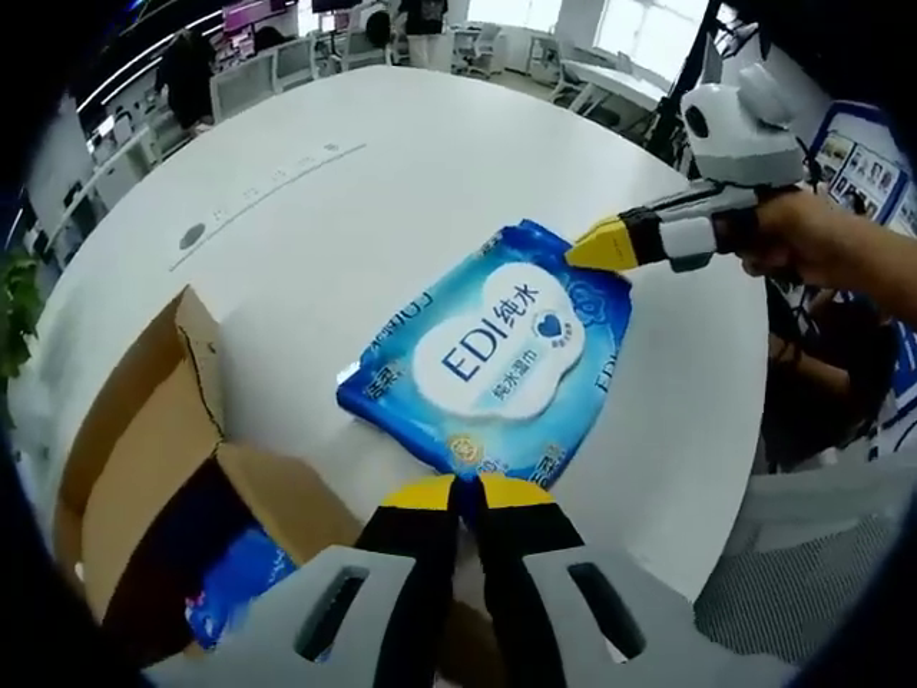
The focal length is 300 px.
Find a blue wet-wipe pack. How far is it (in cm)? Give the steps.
Position in the image: (485, 376)
Opposite edges: (417, 298), (595, 418)
Size in the image = sqrt((595 - 417)^2 + (418 - 298)^2) = 215 px
Actual size: about 11.9 cm
Distance from the camera = focal length * actual size / size in the image = 300 * 11.9 / 215 = 16.6 cm
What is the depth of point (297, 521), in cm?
7.7
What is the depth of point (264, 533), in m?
0.090
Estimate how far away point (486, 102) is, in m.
0.439
